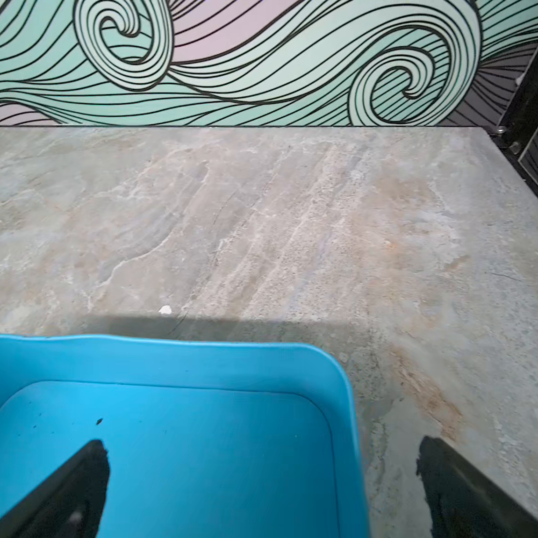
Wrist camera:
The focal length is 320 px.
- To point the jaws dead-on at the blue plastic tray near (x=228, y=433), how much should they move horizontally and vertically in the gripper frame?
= left 1.6 centimetres, down 5.6 centimetres
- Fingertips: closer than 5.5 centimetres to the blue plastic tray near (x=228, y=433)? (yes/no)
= no
